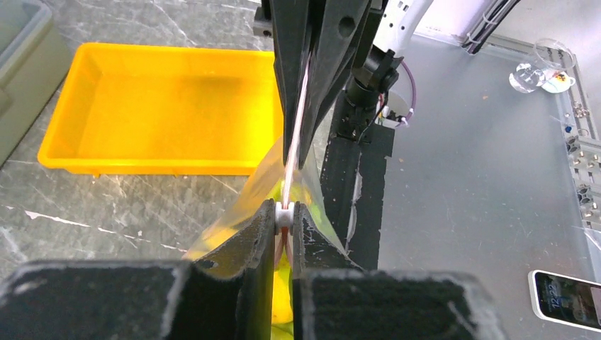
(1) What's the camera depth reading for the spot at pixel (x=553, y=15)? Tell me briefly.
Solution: 797 mm or so.
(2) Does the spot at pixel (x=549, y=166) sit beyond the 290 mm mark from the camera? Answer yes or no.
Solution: Yes
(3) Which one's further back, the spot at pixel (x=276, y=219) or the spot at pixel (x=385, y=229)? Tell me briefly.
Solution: The spot at pixel (x=385, y=229), I'd say.
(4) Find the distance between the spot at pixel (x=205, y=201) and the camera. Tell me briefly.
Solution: 503 mm from the camera.
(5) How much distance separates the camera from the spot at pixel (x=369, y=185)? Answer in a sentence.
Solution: It's roughly 547 mm from the lens.
